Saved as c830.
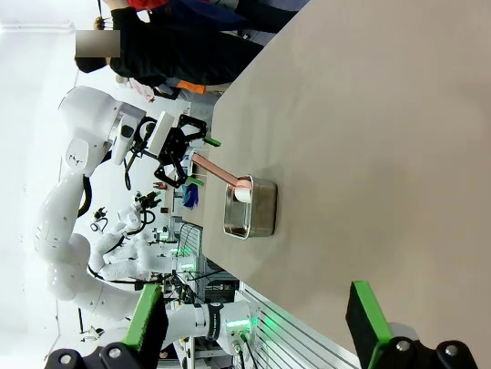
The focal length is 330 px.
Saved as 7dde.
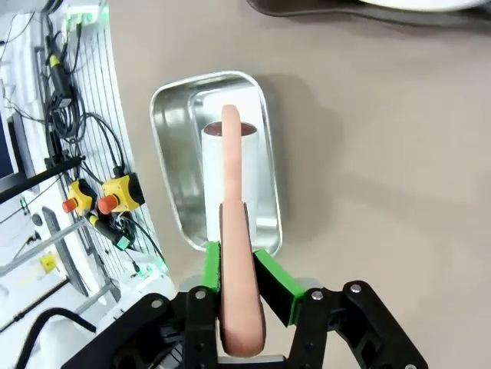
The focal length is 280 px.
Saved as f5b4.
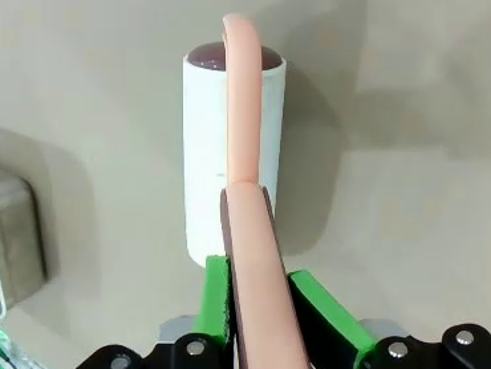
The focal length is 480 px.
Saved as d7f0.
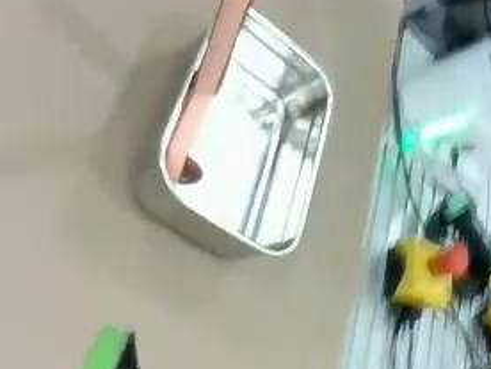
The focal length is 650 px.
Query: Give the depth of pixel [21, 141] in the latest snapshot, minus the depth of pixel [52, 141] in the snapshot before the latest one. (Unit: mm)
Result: 61mm
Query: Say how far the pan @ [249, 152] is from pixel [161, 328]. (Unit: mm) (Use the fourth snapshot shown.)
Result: About 173mm
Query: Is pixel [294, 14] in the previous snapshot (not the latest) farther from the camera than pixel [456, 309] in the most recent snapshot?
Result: No
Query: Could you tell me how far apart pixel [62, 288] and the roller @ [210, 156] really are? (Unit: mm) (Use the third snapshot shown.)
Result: About 276mm
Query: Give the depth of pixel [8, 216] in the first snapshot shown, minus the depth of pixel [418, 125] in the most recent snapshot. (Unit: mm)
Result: 3614mm
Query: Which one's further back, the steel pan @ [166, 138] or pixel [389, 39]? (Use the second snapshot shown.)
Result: The steel pan @ [166, 138]
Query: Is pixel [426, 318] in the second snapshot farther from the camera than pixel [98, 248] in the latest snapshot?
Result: No
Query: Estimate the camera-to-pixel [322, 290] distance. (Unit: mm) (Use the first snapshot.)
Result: About 459mm
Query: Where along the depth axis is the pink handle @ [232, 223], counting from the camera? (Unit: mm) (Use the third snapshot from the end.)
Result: About 150mm
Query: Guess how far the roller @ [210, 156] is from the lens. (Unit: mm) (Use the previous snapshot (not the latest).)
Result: About 200mm
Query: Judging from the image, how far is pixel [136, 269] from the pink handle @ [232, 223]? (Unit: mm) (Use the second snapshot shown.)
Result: About 642mm
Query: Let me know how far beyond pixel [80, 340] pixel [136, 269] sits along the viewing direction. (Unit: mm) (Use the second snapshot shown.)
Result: About 221mm
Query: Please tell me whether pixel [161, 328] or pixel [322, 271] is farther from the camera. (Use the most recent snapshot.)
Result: Pixel [322, 271]
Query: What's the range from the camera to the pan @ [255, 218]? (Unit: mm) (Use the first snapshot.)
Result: About 611mm
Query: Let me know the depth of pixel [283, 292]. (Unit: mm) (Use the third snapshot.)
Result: About 128mm
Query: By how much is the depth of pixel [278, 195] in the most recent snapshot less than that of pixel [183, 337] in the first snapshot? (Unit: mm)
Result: 486mm
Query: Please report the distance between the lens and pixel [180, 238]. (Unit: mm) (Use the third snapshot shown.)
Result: About 305mm
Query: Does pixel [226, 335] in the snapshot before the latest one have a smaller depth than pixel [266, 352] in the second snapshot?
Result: Yes
